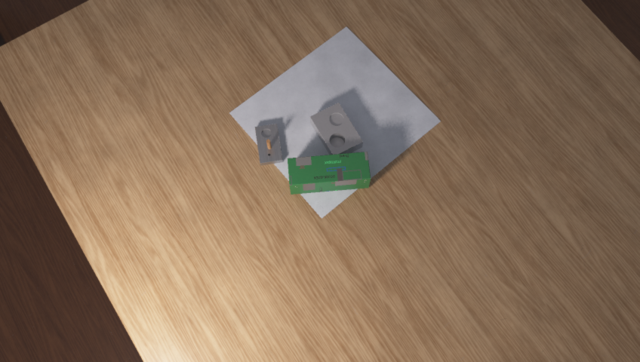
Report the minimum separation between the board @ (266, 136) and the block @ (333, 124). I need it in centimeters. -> Around 6.0 centimetres
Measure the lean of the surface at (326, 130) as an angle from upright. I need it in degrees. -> Around 90 degrees
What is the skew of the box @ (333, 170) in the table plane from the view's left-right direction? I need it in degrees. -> Around 5 degrees
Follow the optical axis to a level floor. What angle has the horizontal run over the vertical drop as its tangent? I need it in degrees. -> Around 19 degrees
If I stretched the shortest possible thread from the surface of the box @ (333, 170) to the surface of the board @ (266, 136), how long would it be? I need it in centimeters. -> Around 1.6 centimetres
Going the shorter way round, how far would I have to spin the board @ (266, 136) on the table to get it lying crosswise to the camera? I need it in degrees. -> Around 81 degrees
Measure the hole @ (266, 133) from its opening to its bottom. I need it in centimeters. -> Around 0.5 centimetres
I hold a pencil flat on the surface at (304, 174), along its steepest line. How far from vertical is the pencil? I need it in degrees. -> Around 90 degrees
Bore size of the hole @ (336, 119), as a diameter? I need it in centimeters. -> Around 2.6 centimetres
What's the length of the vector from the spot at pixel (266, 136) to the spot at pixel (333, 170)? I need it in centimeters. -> Around 15.3 centimetres
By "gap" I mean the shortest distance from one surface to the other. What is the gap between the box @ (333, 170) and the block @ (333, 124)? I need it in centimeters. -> Around 0.6 centimetres
